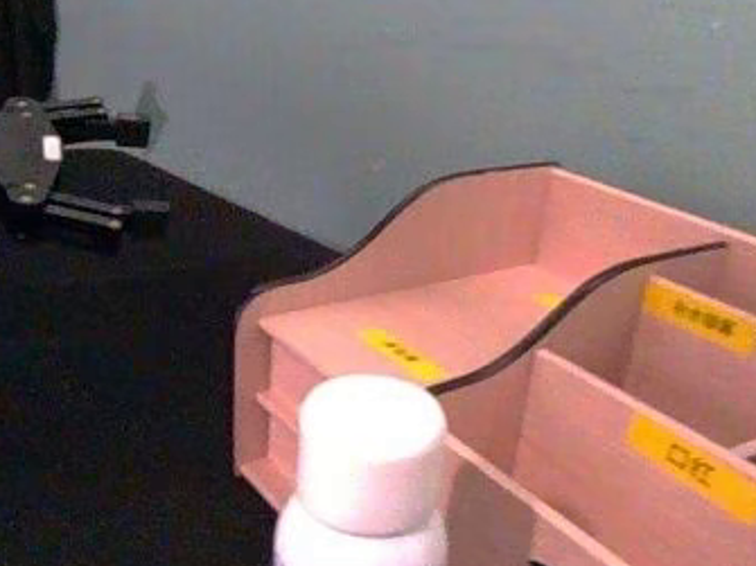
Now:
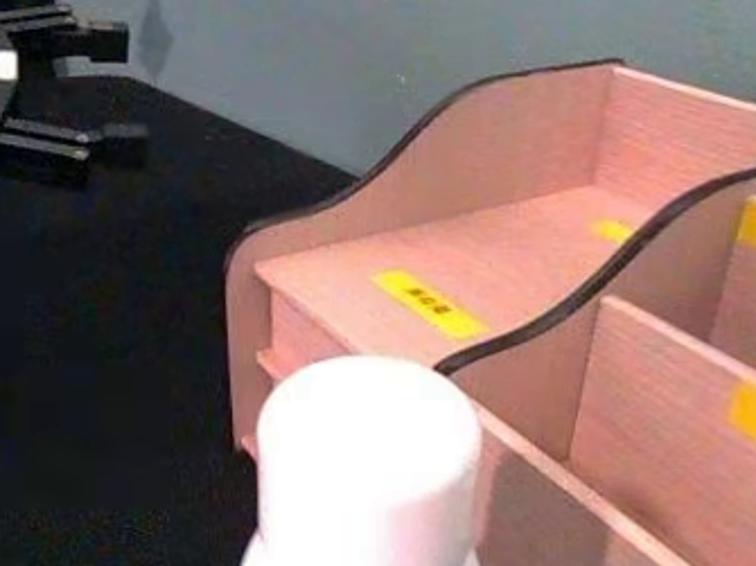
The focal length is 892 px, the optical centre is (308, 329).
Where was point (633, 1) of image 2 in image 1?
[567, 113]
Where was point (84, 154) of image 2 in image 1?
[118, 224]
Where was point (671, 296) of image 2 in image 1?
[589, 350]
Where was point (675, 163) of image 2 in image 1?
[598, 248]
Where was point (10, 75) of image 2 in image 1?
[55, 156]
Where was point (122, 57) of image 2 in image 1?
[143, 143]
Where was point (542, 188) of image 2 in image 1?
[492, 264]
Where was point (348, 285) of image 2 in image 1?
[336, 337]
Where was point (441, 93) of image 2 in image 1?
[406, 180]
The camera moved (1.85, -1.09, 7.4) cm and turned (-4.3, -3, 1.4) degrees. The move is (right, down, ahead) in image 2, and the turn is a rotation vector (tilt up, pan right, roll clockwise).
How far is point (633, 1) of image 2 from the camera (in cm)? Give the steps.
Match in image 1: (567, 113)
Lens distortion: small
With the camera's turn undone = (567, 113) rotated by (4.3, 3, -1.4) degrees = (618, 29)
Parallax in y = 29 − 1 = 28 px
Pixels from centre = 29 − 329 = -300 px
Depth = (focal length × move down − pixels from centre × move ahead) ÷ parallax = (892 × (-1.09) − (-300) × 7.4) ÷ 28 = (-972.28 − (-2220)) ÷ 28 = 1247.72 ÷ 28 = 44.6 cm
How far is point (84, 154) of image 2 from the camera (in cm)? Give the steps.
Match in image 1: (118, 224)
Lens distortion: small
With the camera's turn undone = (118, 224) rotated by (4.3, 3, -1.4) degrees = (161, 161)
Parallax in x = 161 − 84 = 77 px
Pixels from centre = 161 − 308 = -147 px
Depth = (focal length × move right − pixels from centre × move ahead) ÷ parallax = (892 × 1.85 − (-147) × 7.4) ÷ 77 = (1650.2 − (-1087.8)) ÷ 77 = 2738 ÷ 77 = 35.6 cm
